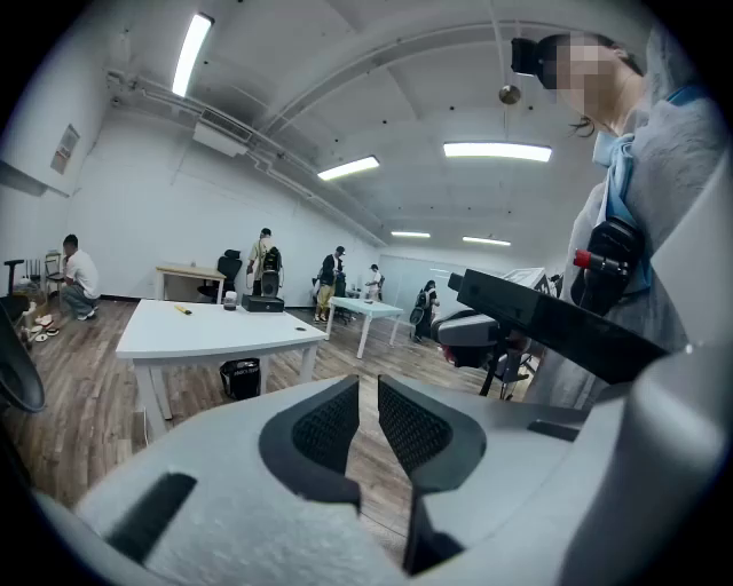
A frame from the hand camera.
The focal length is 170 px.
Find which of the point at 394,270 and the point at 234,172 lies farther from the camera.
The point at 394,270.
At what distance from the camera does the point at 450,215 appear? No need to be exact.
About 4.7 m.
Give me the depth of the point at 343,238. No need to be exact.
About 5.1 m.
Does the point at 442,269 appear closer to the camera than the point at 299,288 in this picture? Write 1 for yes and 0 for no.
0
Depth to the point at 465,226, please. No need to be exact.
About 4.8 m.
How much distance lies between the point at 465,226 and the point at 394,270, point to point? No need to be exact.
About 2.8 m.
